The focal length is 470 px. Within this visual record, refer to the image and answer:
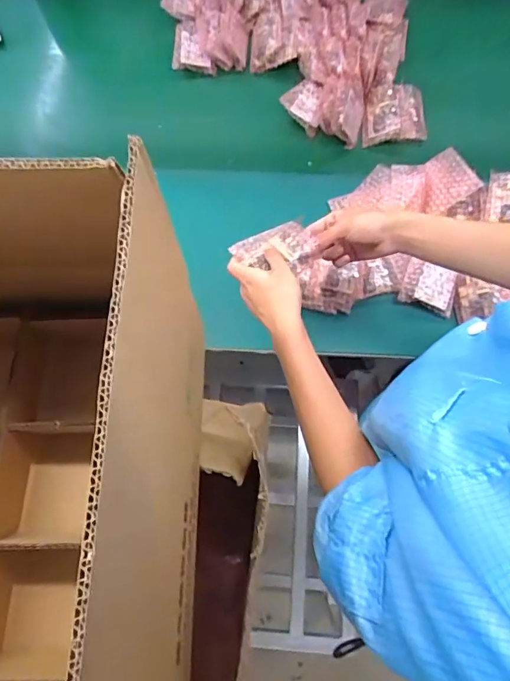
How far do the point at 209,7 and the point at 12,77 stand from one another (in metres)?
0.49

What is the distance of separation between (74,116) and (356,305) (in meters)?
0.74

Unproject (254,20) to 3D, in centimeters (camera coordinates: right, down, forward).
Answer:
(-0.2, -69.8, 102.5)

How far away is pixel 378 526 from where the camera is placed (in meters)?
0.37

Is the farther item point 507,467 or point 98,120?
point 98,120

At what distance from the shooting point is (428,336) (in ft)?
2.63

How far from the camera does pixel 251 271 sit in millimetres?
601

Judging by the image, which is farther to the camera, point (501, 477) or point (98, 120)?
point (98, 120)

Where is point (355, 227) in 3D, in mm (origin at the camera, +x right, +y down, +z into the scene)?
(127, -142, 589)

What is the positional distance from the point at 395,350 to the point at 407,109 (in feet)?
1.60

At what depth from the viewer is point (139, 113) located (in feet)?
3.28

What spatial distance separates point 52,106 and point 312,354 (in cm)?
86.2

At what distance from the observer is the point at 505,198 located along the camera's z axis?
31.71 inches

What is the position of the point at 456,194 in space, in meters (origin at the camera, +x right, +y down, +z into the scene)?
(0.360, -0.261, 0.836)

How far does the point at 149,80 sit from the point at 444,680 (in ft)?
3.73

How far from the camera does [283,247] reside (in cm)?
63.2

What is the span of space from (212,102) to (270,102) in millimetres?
123

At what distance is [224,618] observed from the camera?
85.0cm

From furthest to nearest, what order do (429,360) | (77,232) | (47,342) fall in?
(47,342) → (429,360) → (77,232)

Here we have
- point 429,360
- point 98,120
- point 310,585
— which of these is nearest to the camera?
point 429,360

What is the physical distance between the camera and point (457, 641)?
0.23 m

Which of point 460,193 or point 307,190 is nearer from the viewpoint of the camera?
point 460,193

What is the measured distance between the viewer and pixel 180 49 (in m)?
0.98
